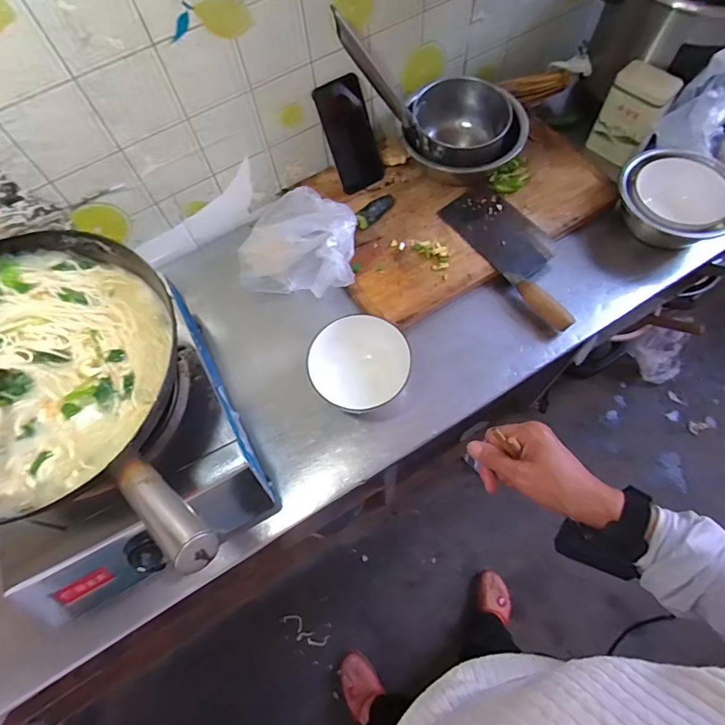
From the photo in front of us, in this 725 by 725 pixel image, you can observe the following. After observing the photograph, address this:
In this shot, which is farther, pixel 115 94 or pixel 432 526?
pixel 432 526

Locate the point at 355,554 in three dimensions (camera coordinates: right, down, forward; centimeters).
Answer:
(-1.8, 52.3, 125.4)

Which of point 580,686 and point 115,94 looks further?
point 115,94

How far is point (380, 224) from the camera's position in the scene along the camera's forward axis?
770mm

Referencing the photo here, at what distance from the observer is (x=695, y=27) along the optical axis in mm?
681

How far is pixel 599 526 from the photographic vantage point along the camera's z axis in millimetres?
413

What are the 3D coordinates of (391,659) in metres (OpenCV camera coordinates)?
(0.072, 0.734, 1.142)

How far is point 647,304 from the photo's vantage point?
1073 millimetres

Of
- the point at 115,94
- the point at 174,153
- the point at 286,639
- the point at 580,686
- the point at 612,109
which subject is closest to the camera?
the point at 580,686

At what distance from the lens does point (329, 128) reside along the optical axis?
0.744m

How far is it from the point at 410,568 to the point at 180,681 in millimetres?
628

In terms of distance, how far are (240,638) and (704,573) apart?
113.2 centimetres

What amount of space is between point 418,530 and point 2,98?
1.231m

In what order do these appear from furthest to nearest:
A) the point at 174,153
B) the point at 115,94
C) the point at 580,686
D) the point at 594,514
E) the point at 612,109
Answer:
the point at 612,109 > the point at 174,153 > the point at 115,94 > the point at 594,514 > the point at 580,686

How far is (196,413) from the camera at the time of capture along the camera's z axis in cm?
57.4

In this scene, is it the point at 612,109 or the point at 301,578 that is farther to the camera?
the point at 301,578

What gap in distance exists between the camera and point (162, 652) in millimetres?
1137

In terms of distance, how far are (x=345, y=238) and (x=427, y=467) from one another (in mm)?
862

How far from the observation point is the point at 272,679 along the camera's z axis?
1.155m

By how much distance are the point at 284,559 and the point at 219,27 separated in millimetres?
1151

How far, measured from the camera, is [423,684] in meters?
1.115

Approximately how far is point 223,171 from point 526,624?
1.255 m

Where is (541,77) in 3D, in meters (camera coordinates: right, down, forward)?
(0.327, -0.520, 0.843)
